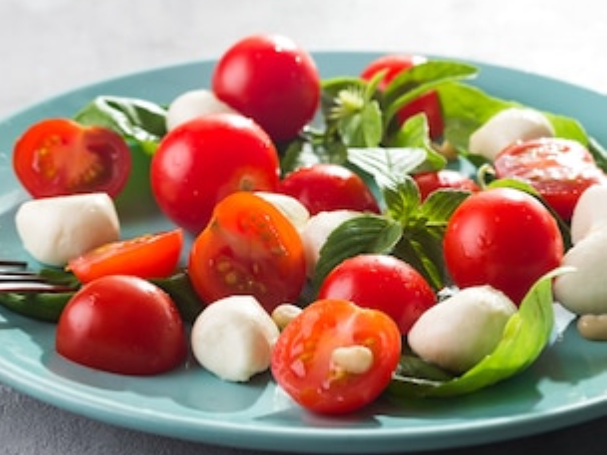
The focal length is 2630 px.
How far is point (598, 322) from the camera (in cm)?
68.4
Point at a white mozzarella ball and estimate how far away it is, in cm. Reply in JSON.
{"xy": [462, 328], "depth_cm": 66.2}
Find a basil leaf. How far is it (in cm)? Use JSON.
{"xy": [500, 358], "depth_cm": 65.2}
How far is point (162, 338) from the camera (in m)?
0.683
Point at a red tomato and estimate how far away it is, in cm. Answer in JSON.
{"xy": [336, 356], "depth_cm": 64.5}
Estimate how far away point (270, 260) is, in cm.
70.3
